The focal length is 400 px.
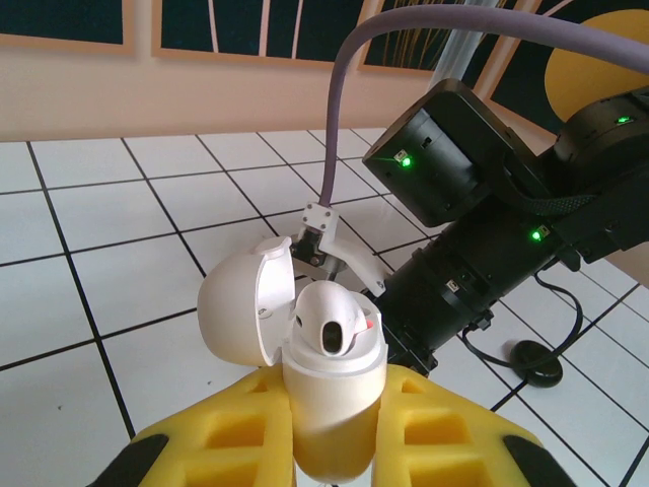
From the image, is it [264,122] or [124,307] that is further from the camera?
[264,122]

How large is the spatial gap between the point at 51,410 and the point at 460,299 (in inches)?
10.50

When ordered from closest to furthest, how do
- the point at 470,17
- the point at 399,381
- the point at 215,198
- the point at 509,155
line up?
the point at 399,381 < the point at 470,17 < the point at 509,155 < the point at 215,198

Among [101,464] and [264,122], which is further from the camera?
[264,122]

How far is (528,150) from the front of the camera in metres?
0.235

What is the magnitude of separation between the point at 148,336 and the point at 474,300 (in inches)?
9.48

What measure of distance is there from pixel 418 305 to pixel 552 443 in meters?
0.209

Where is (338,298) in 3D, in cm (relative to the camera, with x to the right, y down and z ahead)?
(0.3, 1.0, 7.5)

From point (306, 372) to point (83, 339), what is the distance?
11.31 inches

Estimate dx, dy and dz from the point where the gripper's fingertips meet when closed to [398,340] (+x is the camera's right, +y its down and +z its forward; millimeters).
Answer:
(42, 20, 138)

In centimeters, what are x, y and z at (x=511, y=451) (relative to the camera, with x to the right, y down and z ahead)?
(2.9, 3.2, 6.1)

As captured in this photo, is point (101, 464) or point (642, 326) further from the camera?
point (642, 326)

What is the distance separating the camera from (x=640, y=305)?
0.554 meters

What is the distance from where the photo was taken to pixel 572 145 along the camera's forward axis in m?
0.217

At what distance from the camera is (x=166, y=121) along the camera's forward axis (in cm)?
54.6

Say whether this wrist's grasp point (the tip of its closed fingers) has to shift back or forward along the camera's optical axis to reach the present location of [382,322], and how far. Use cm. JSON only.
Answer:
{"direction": "forward", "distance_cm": 14.5}

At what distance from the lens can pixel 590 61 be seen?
652 mm

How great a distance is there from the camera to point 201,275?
0.374 m

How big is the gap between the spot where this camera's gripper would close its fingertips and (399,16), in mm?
127

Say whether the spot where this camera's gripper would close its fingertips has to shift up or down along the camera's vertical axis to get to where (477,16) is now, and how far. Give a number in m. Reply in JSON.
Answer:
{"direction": "up", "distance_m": 0.108}

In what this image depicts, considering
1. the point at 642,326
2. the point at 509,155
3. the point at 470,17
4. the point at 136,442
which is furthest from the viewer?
the point at 642,326

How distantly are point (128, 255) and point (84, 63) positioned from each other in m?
0.245

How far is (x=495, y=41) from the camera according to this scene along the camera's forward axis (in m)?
0.758

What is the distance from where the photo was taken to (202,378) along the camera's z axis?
0.297m

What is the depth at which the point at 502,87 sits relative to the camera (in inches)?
30.18

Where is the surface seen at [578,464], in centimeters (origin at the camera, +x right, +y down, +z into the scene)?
(21.3, 18.1, 33.0)

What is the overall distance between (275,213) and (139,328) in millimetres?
215
